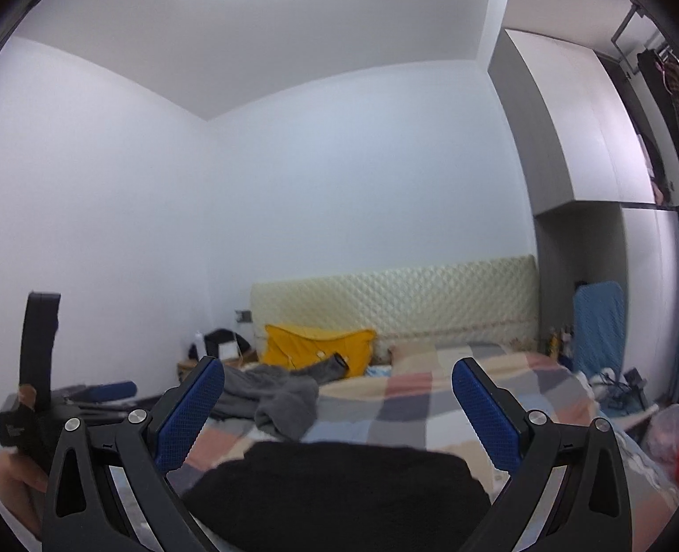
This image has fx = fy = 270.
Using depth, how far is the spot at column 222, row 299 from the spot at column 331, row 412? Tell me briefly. Roughly 132 cm in a straight line.
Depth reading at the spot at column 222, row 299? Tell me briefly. That's 187 cm.
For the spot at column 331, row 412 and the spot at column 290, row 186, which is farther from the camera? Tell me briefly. Looks like the spot at column 290, row 186.
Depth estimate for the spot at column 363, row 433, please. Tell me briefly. Roughly 74 cm.
